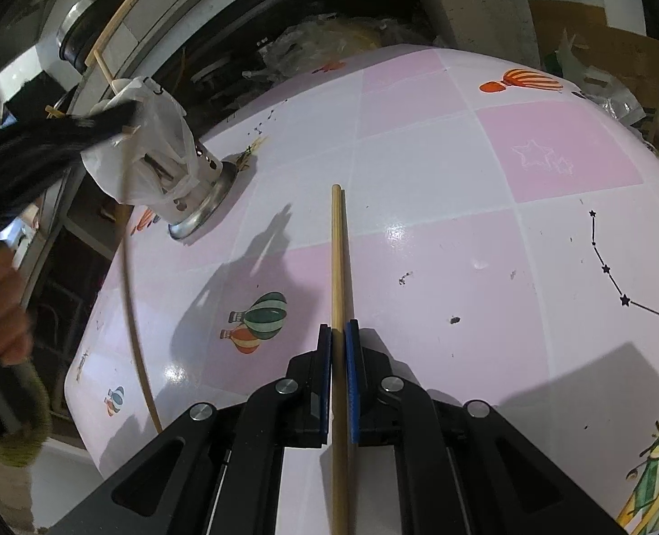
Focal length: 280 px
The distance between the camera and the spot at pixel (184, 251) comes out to 27 cm.
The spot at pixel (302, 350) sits 14 cm from the camera.
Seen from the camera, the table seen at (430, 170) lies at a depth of 16 cm.
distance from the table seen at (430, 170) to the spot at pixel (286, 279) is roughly 11 cm
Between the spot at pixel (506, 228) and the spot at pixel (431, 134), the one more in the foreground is the spot at pixel (506, 228).
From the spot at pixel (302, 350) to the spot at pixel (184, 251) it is 20 cm.
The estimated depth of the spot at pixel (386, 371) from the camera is 9 cm.
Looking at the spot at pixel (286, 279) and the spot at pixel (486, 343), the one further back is the spot at pixel (286, 279).
